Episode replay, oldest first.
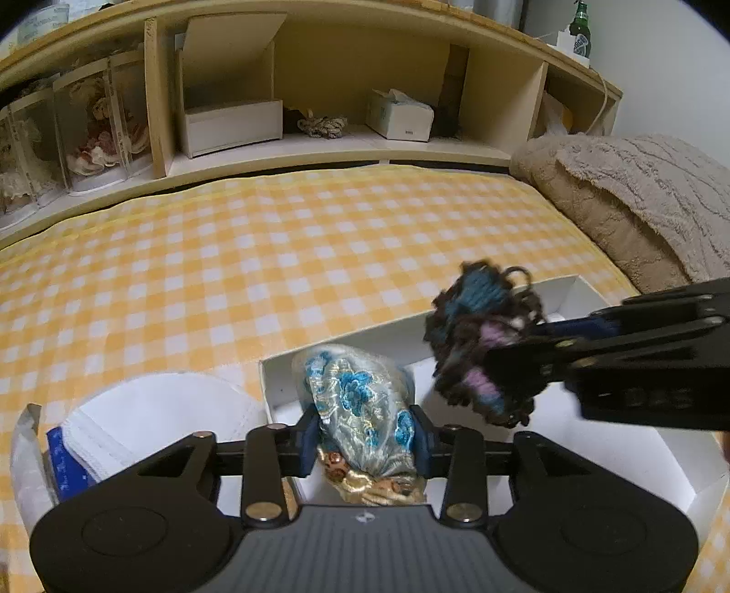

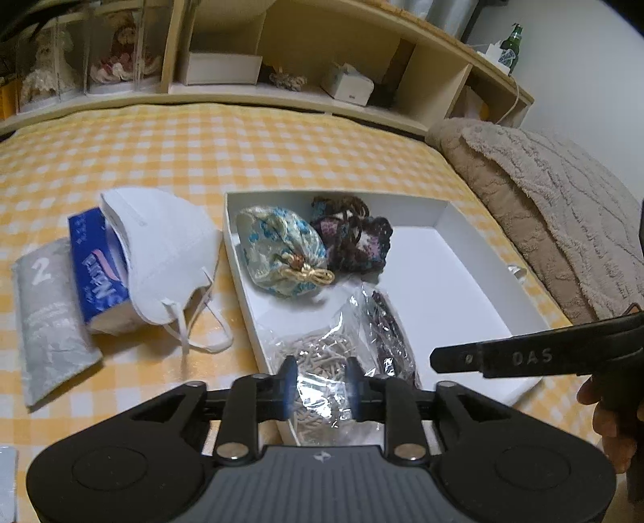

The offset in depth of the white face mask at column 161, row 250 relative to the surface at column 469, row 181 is -0.405 metres.
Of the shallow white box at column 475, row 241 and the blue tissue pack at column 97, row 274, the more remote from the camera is the shallow white box.
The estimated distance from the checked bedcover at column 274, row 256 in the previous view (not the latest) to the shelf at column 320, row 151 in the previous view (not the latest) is 0.266 metres.
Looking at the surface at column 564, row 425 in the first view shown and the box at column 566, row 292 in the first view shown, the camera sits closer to the surface at column 564, row 425 in the first view shown.
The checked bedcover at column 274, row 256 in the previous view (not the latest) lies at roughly 0.330 metres from the camera.
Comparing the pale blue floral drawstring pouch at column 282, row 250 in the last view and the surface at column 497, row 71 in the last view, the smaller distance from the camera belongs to the pale blue floral drawstring pouch at column 282, row 250 in the last view.
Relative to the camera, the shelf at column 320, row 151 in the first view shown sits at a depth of 0.487 metres.
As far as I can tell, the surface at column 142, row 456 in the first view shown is 0.134 metres from the camera.
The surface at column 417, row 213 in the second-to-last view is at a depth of 0.420 metres.
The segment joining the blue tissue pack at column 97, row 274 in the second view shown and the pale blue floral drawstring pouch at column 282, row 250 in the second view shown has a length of 0.148 metres.
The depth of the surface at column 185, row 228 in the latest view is 0.240 metres.
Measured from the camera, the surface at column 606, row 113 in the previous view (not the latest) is 0.608 metres away.
